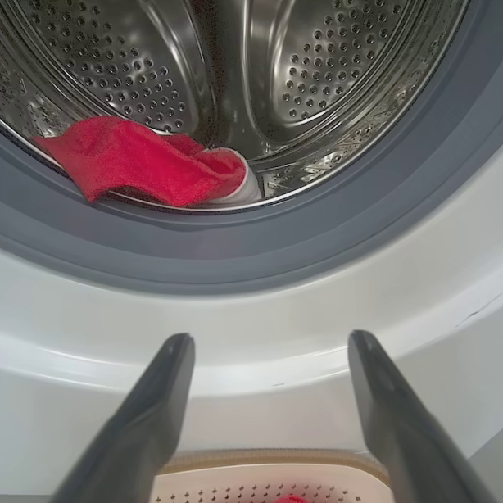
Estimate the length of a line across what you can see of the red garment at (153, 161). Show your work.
Real size ~ 13.0 cm
Endpoints: (50, 154), (246, 168)
Size in pixels = sqrt((246 - 50)**2 + (168 - 154)**2) = 196 px
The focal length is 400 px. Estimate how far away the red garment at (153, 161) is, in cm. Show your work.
Depth = focal length * real size / size in pixels = 400 * 13.0 / 196 = 26.5 cm
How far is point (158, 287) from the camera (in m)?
0.239
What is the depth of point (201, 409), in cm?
29.9
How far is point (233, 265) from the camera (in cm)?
23.1
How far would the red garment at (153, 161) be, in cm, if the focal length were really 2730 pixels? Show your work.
Depth = focal length * real size / size in pixels = 2730 * 13.0 / 196 = 181.1 cm
